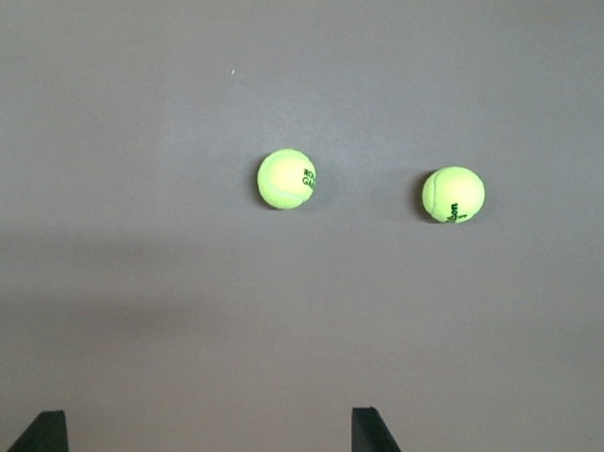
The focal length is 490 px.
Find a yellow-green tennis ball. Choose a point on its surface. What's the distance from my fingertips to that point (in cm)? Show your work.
Where the fingertips would meet: at (209, 417), depth ≈ 16.4 cm
Yellow-green tennis ball: at (286, 174), depth ≈ 53.6 cm
Forward = object depth - fingertip depth = 53.6 - 16.4 = 37.2 cm
Right of the fingertips ≈ 6.1 cm
Down from the fingertips ≈ -13.5 cm
Straight-line distance = sqrt(forward^2 + right^2 + down^2) = sqrt(37.2^2 + 6.1^2 + (-13.5)^2) = 40.0 cm
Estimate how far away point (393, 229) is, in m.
0.610
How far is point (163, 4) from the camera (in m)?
0.566
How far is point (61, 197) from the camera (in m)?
0.585
